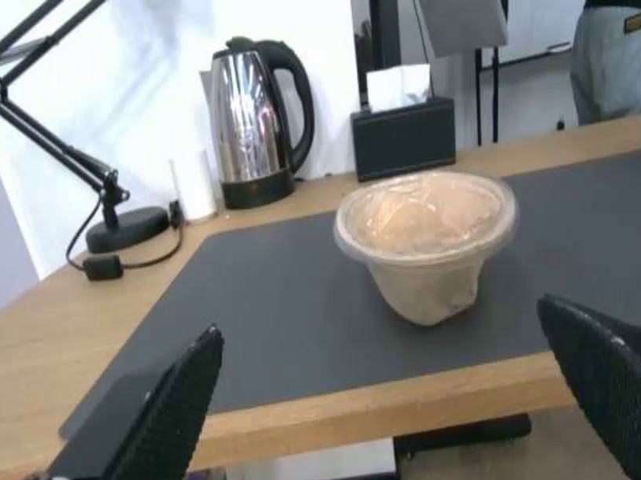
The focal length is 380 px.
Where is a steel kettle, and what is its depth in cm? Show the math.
Position in the image: (257, 156)
Opposite edges: (212, 126), (313, 113)
Span in the image = sqrt((313 - 212)^2 + (126 - 113)^2) = 102 px
Actual span ≈ 19.7 cm
Depth = focal length * actual span / span in the image = 380 * 19.7 / 102 = 73.4 cm
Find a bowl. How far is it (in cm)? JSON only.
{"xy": [423, 230], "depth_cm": 38.9}
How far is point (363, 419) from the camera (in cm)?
23.1
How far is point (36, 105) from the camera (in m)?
0.824
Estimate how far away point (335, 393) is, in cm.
25.0
